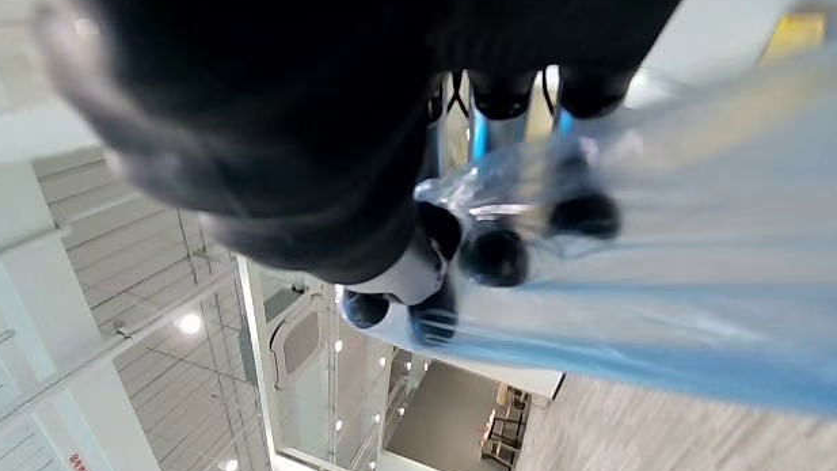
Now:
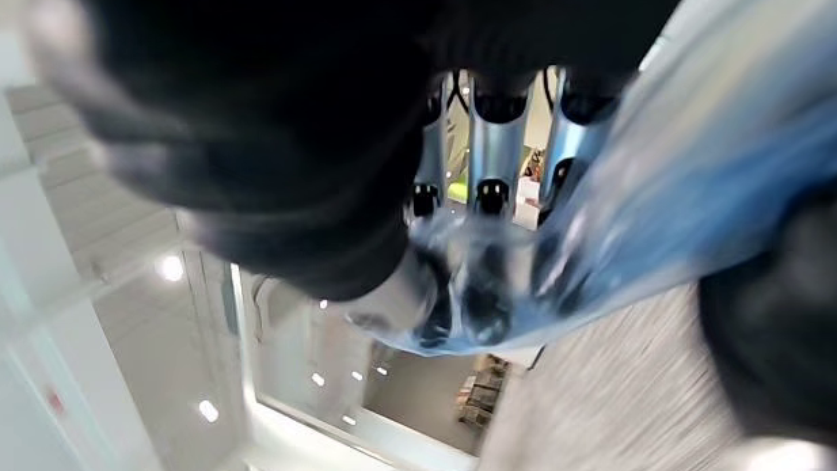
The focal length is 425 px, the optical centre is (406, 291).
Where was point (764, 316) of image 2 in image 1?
moved
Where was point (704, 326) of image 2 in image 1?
moved
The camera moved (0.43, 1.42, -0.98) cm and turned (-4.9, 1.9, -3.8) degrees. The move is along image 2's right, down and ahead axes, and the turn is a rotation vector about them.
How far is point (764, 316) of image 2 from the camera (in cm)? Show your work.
Same point in image 1: it moved, so can't triangulate
Estimated depth ≈ 8.6 cm
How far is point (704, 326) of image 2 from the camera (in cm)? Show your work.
Same point in image 1: it moved, so can't triangulate
Estimated depth ≈ 9.3 cm
